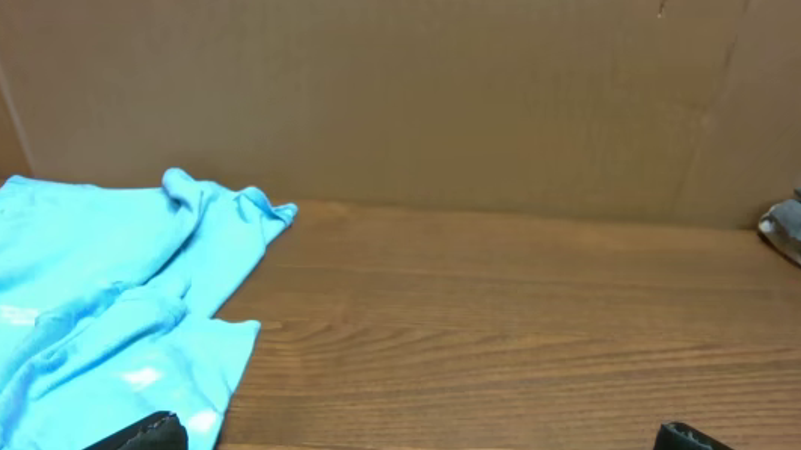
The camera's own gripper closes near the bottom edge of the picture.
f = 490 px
> State whether the fabric located at x=91, y=272 appears left or right of the gripper.
left
> Given the gripper's current pointing direction, how far ahead of the fingertips is the fabric located at x=91, y=272?
approximately 0.293 m
